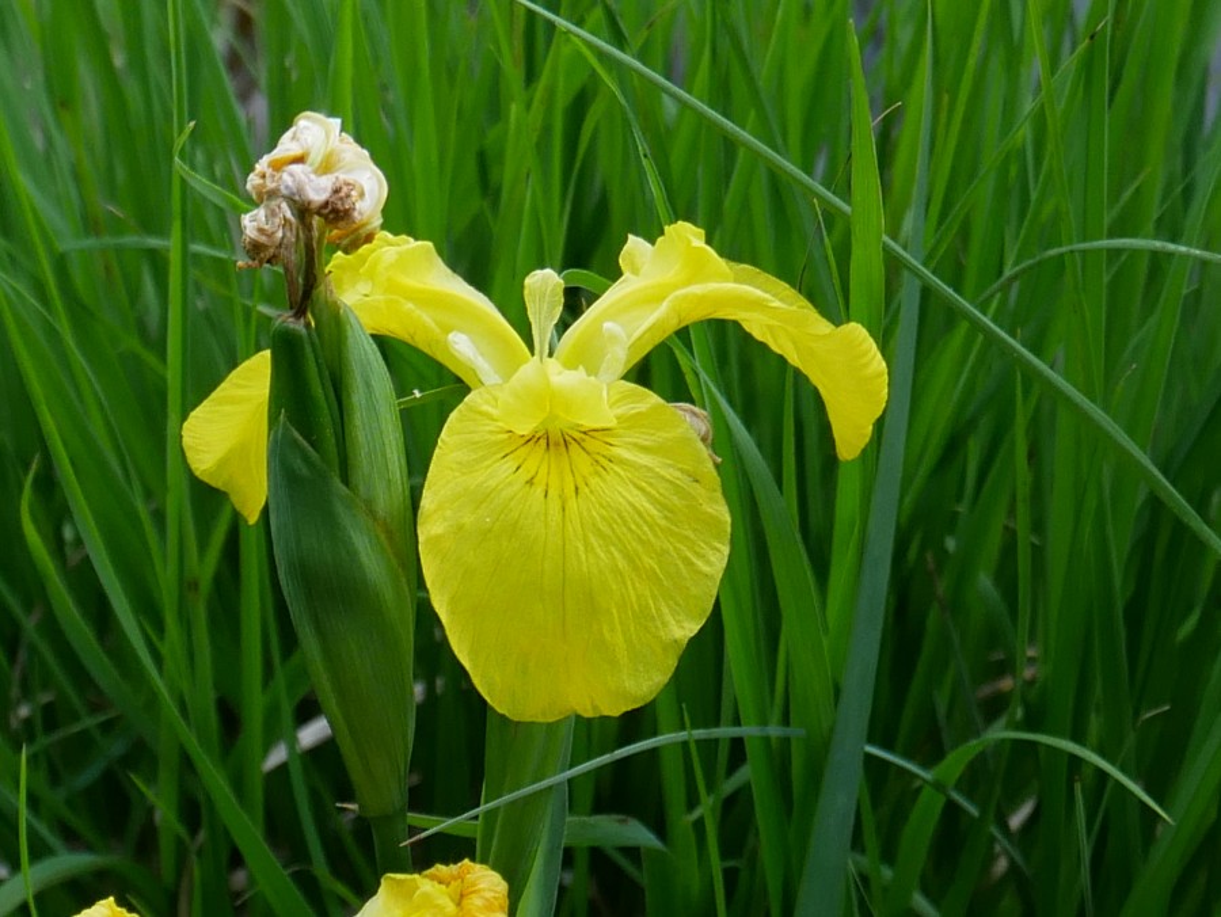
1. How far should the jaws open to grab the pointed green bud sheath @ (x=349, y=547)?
About 1.8 cm
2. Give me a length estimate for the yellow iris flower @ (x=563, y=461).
About 8.7 cm
